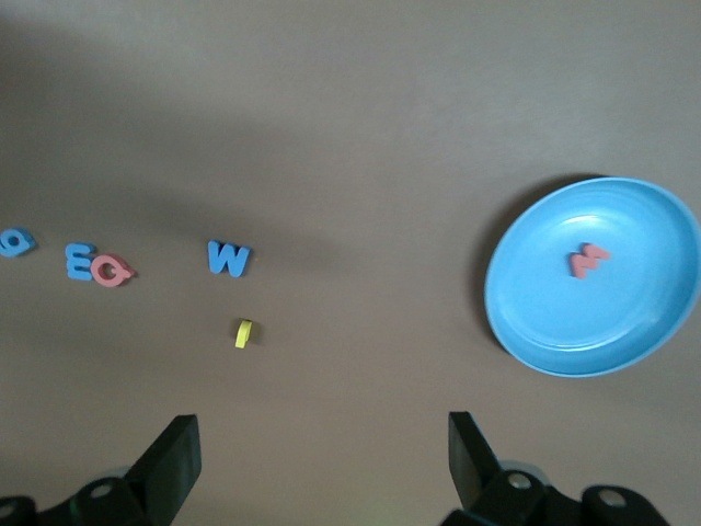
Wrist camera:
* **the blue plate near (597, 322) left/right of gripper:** right
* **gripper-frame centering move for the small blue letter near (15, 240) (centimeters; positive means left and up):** (+32, +5)
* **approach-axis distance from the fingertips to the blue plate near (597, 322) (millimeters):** 252
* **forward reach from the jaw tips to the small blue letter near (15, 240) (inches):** 10
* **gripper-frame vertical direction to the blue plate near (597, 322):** down
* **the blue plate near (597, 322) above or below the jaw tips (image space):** above
